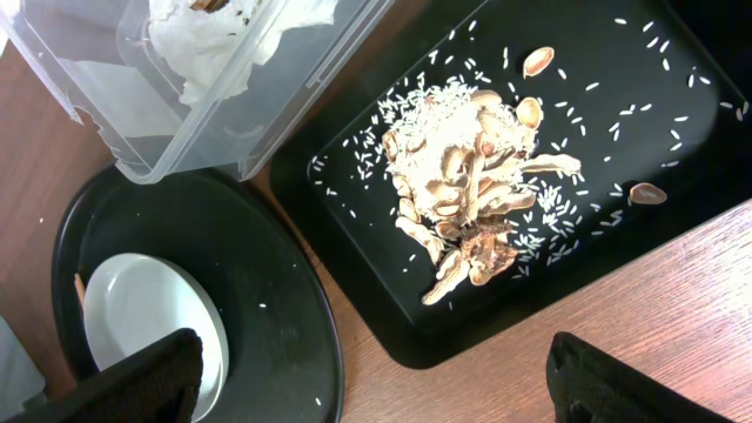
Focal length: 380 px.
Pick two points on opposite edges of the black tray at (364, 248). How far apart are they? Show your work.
Physical span: about 27.3 cm
Opposite edges: (315, 249), (700, 42)
Span in the image = sqrt((700 - 315)^2 + (249 - 42)^2) = 437 px
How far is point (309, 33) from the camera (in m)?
0.282
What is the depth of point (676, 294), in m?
0.239
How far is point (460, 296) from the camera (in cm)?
28.3
